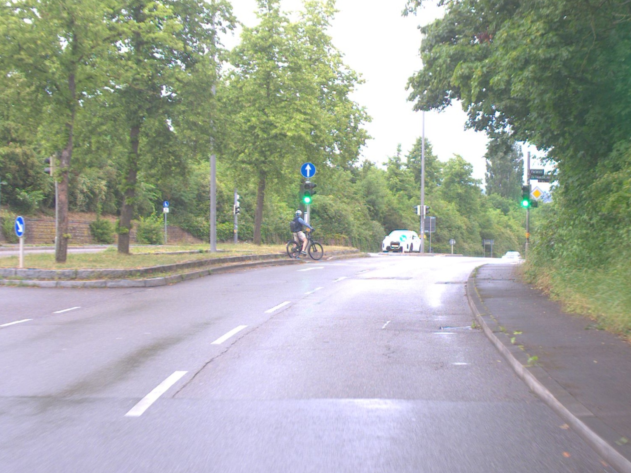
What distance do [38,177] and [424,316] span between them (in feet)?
174

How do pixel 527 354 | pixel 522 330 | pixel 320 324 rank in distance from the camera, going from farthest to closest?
pixel 320 324
pixel 522 330
pixel 527 354

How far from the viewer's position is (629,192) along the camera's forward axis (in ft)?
76.9

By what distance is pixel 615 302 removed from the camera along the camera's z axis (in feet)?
60.4

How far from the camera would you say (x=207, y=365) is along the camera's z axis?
14792 millimetres

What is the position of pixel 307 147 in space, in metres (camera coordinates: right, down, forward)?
(-0.32, -3.49, 57.12)

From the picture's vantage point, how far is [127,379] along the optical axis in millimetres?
13529

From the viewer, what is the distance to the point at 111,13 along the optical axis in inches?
1353

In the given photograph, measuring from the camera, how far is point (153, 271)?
1227 inches

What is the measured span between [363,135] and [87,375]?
52.3 metres

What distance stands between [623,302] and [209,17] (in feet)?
73.7

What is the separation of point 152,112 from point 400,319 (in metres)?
17.9

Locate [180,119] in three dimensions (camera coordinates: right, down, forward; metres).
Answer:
(-3.49, -3.02, 37.79)

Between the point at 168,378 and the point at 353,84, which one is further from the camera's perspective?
the point at 353,84

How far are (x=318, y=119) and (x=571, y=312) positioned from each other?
37.8m

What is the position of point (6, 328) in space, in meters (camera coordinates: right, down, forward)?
(-4.03, 1.18, 18.97)

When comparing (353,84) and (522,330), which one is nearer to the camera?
(522,330)

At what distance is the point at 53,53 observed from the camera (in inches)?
1309

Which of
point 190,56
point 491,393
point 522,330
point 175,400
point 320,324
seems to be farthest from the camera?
point 190,56

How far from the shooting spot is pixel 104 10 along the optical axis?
112 ft

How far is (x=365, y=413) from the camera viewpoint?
11.3 metres

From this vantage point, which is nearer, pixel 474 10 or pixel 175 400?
pixel 175 400

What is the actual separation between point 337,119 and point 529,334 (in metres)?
42.6
